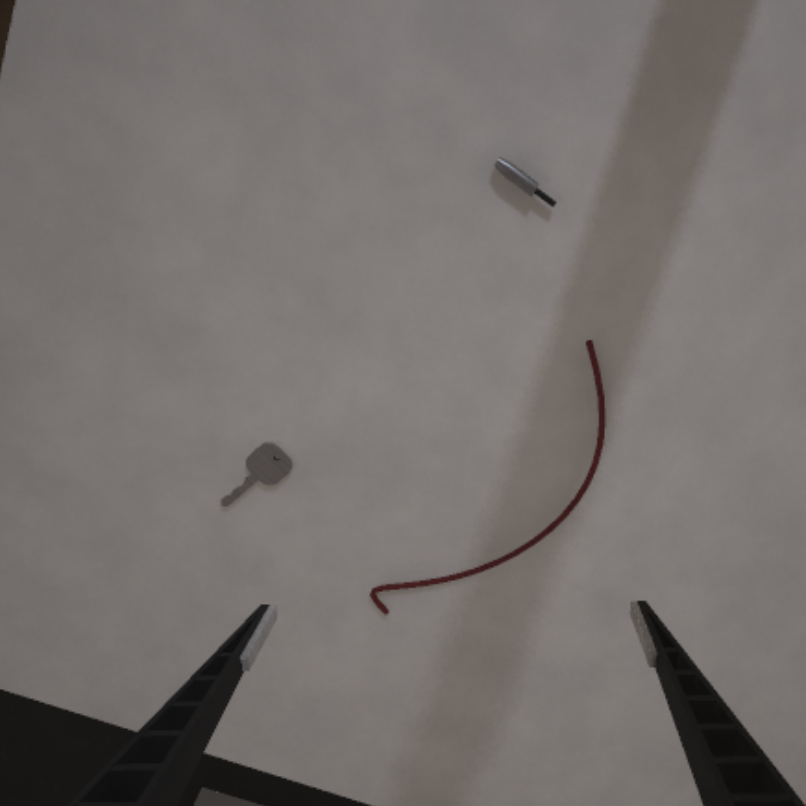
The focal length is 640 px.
[INFO] jaws-to-point at column 625, row 56 translation: right by 8.5 cm, then up by 18.6 cm, then forward by 24.4 cm
[INFO] the key seen at column 263, row 470 side-to-side offset from the jaws: left by 13.9 cm
[INFO] finger-to-plug seen at column 522, row 180 gap: 26.8 cm
[INFO] gripper advance to level with the key seen at column 263, row 470: 24.4 cm
[INFO] wrist image vertical delta from the tool axis to the point at column 723, row 694: down by 25.7 cm
[INFO] the point at column 740, row 71 from fingertips, gripper axes: right by 14.9 cm, then up by 18.0 cm, then forward by 24.6 cm
